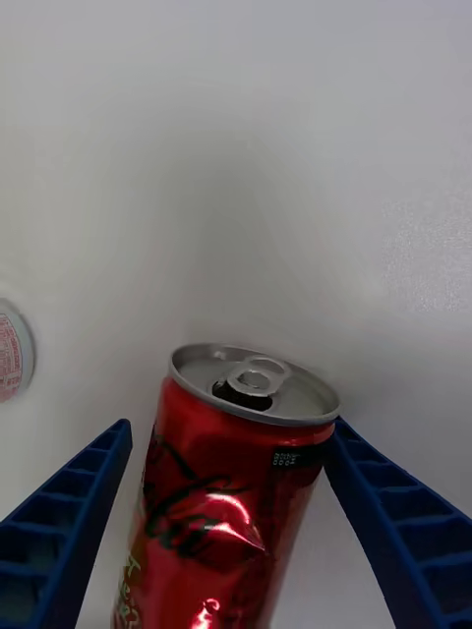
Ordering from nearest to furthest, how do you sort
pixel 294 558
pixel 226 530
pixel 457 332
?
pixel 226 530 → pixel 457 332 → pixel 294 558

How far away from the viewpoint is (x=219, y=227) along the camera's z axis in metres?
0.142

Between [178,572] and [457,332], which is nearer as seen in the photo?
[178,572]

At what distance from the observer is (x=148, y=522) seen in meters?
0.106

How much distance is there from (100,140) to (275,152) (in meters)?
0.070

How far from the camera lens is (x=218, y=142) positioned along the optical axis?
0.138 meters

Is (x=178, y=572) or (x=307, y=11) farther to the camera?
(x=307, y=11)

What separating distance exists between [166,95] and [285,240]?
7.0cm

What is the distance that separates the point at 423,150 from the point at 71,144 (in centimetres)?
13.1

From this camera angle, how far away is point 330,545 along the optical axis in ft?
0.475

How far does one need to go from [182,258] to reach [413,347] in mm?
88

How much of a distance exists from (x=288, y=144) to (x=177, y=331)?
0.079 meters

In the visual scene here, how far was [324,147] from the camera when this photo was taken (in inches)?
5.06

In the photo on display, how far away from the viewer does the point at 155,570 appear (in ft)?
0.343

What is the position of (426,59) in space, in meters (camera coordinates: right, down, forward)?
(0.059, -0.079, 0.117)

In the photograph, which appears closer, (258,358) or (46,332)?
(258,358)

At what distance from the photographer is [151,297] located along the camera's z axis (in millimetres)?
152

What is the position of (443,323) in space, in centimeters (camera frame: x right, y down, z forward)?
(6.8, 0.3, 12.5)

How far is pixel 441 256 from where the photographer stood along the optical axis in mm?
123

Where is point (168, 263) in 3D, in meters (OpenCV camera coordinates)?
(-0.025, -0.020, 0.149)

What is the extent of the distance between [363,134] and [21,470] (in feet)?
0.670

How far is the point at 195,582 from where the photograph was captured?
101 mm

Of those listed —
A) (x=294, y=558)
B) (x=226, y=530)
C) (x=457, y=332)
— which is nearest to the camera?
(x=226, y=530)
